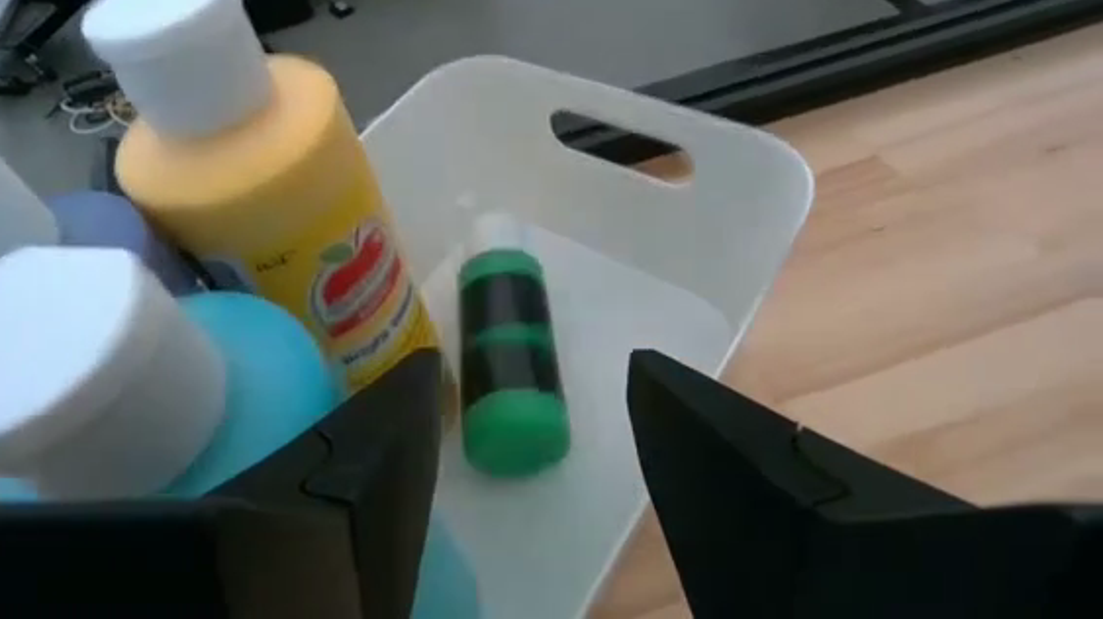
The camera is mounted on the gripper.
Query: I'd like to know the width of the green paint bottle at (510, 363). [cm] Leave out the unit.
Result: 3.2
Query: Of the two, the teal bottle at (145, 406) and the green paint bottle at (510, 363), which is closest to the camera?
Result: teal bottle
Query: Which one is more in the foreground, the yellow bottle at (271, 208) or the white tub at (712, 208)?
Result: yellow bottle
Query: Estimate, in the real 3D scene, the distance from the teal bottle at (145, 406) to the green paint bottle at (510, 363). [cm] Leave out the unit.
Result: 14.9
